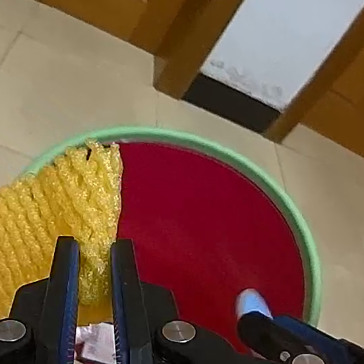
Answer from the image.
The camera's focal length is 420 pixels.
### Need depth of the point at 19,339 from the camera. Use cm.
7.2 cm

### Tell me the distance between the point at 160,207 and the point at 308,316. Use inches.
7.3 in

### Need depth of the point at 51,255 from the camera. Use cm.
13.1 cm

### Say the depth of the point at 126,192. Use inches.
15.3 in

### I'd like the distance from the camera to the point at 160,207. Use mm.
415 mm

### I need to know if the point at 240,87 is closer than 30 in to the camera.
no

